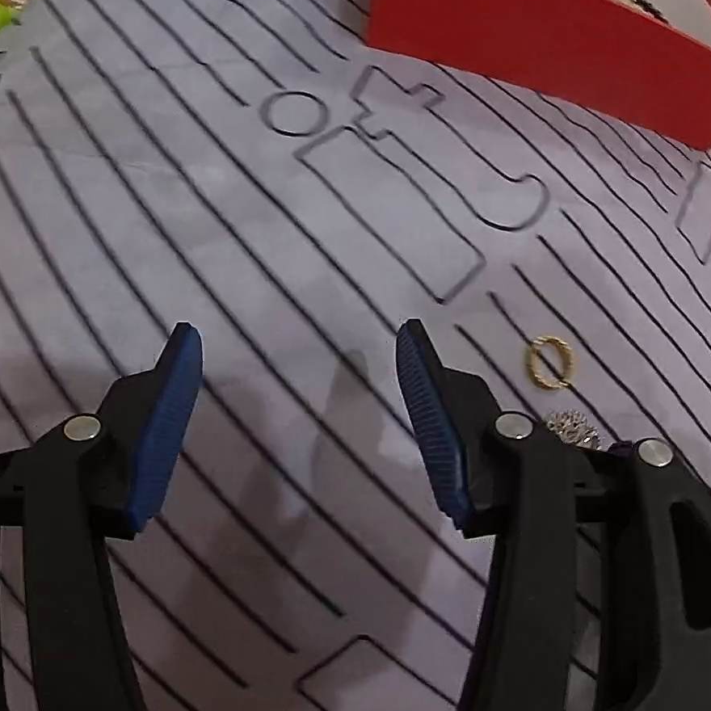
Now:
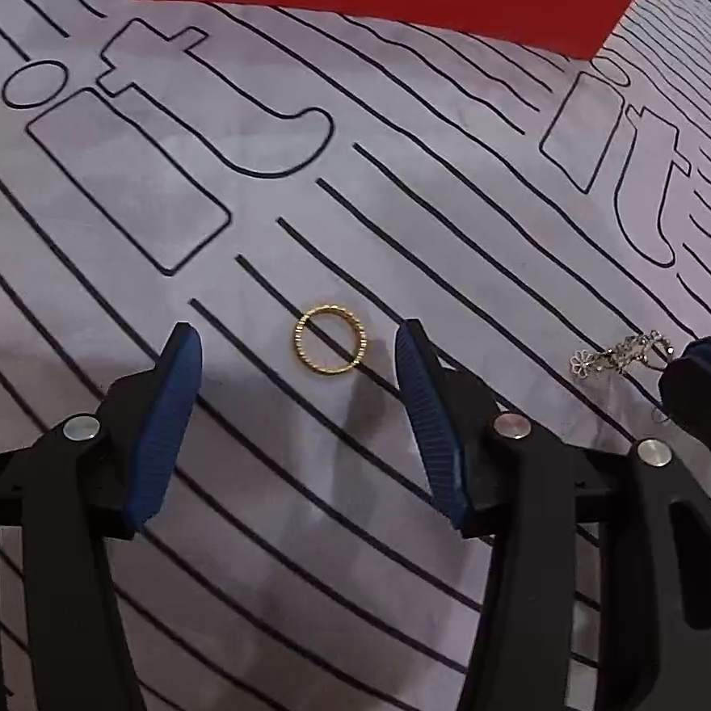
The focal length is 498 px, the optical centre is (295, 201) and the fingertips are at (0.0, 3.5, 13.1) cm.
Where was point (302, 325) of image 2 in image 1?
[532, 351]
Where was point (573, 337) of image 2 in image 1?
[694, 375]
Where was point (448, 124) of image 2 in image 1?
[618, 200]
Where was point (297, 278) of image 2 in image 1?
[529, 314]
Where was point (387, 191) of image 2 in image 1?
[583, 250]
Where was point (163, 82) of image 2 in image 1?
[416, 134]
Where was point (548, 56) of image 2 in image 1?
[678, 145]
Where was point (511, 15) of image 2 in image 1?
[657, 110]
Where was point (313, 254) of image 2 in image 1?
[537, 295]
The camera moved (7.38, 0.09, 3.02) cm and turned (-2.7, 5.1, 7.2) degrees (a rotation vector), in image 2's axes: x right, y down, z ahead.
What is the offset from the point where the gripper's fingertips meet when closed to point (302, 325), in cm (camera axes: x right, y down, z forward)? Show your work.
Match in image 1: (532, 351)
Lens distortion: too large to triangulate
Depth by eye: about 13.6 cm
Right of the camera = (x - centre x) * depth / focal length = (302 - 295) * 13.6 / 498 = 0.2 cm
Down from the camera = (y - centre y) * depth / focal length = (325 - 201) * 13.6 / 498 = 3.4 cm
From the fingertips = (right, down, depth) - fingertips = (0.2, 3.4, 13.6) - (0.0, 3.5, 13.1) = (0.2, -0.1, 0.5) cm
Would closing now pinch that exact spot? maybe
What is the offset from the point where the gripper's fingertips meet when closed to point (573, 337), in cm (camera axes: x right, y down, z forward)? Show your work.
Match in image 1: (694, 375)
Lens distortion: too large to triangulate
Depth by eye: about 14.4 cm
Right of the camera: about 9.3 cm
Down from the camera: about 4.5 cm
From the fingertips = (right, down, depth) - fingertips = (9.3, 4.5, 14.4) - (0.0, 3.5, 13.1) = (9.3, 1.0, 1.3) cm
Would closing now pinch that exact spot? no
